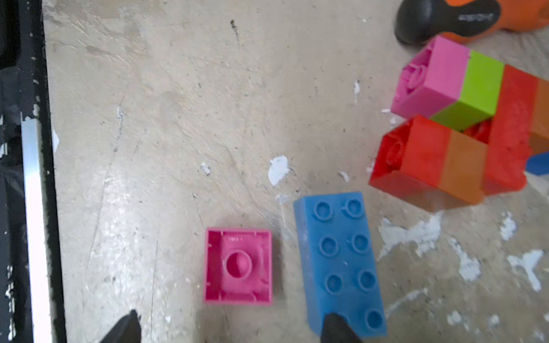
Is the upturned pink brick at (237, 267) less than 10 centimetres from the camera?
no
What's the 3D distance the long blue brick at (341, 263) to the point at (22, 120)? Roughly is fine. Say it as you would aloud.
nineteen centimetres
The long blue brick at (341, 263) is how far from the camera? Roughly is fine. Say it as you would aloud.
fifteen centimetres
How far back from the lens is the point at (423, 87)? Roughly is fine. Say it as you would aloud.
seventeen centimetres
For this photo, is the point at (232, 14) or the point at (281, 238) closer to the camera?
the point at (281, 238)
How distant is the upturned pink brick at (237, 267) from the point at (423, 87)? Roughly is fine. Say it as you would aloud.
thirteen centimetres
